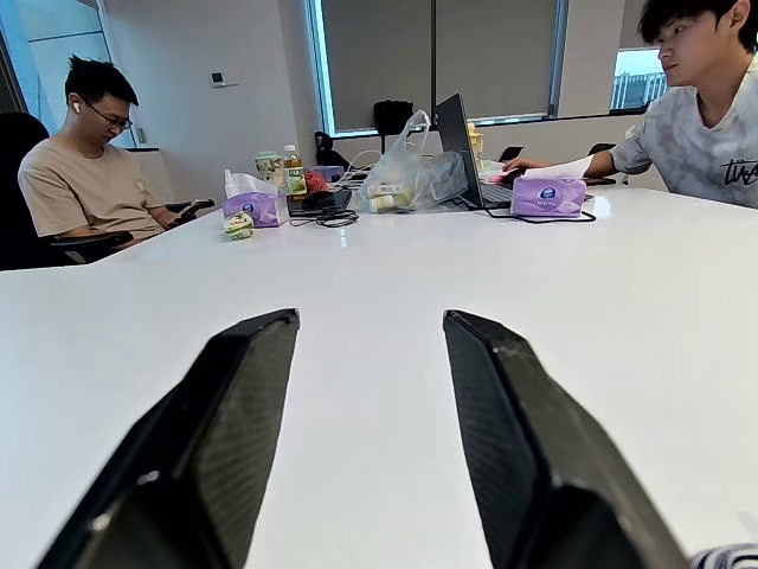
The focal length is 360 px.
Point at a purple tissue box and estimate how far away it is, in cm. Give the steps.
Location: (538, 198)
Edges: (548, 216), (549, 180)
Size in pixels = sqrt((549 - 548)^2 + (216 - 180)^2) = 36 px
True size: about 6.5 cm
Depth = focal length * true size / size in pixels = 360 * 6.5 / 36 = 65.0 cm
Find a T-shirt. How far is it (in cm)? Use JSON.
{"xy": [706, 162], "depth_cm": 82.0}
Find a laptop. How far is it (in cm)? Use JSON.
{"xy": [480, 196], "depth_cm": 80.8}
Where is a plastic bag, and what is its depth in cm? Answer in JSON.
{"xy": [409, 180], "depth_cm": 81.8}
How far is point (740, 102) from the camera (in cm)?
74.3
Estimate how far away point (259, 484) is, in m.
0.072
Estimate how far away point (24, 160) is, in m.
1.034
